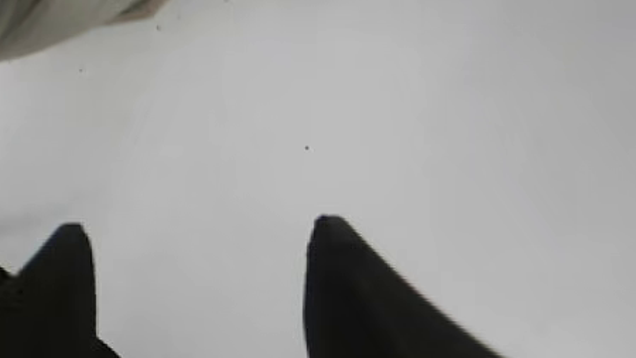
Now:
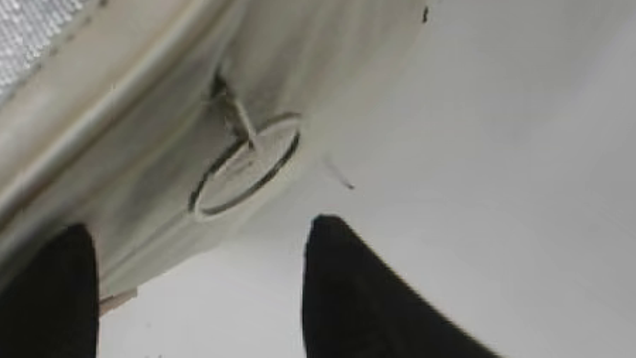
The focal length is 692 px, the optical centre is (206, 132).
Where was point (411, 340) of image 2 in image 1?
on the gripper
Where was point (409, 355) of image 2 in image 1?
on the gripper
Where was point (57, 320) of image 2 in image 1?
on the gripper
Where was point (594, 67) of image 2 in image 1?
out of view
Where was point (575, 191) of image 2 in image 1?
out of view
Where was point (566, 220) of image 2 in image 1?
out of view
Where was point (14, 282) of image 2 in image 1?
on the gripper
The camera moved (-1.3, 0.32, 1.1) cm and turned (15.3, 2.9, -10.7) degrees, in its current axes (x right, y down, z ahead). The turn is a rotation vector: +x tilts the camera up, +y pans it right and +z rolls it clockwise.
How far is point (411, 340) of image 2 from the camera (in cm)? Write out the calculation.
Match in image 1: it moves with the camera, so can't triangulate
Depth by eye ≈ 8.1 cm
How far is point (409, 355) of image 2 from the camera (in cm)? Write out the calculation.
Match in image 1: it moves with the camera, so can't triangulate
Depth by eye ≈ 7.8 cm
